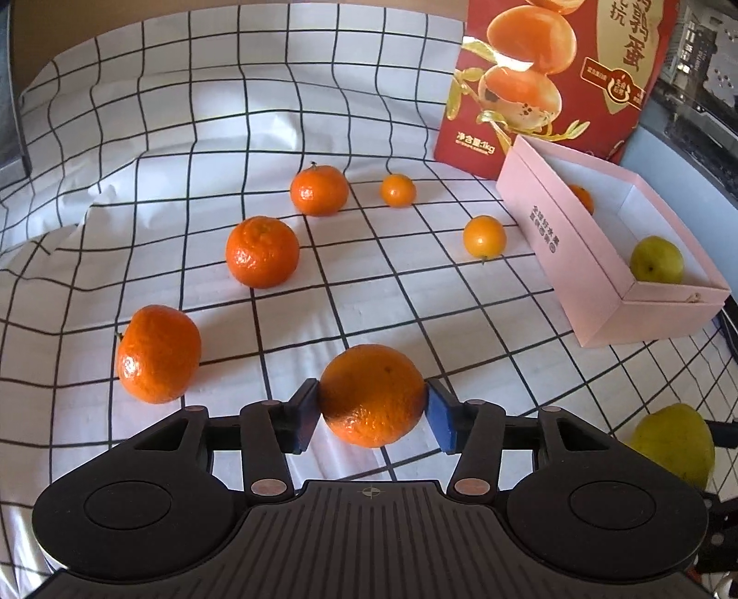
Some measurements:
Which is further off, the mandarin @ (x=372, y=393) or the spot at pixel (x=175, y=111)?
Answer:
the spot at pixel (x=175, y=111)
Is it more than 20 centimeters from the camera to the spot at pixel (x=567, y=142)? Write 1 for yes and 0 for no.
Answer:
1
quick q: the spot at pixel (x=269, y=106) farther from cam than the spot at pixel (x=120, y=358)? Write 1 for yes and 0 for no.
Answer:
1
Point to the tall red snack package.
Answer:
(x=544, y=78)
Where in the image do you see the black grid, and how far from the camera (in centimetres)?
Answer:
(x=369, y=286), 22.1 centimeters
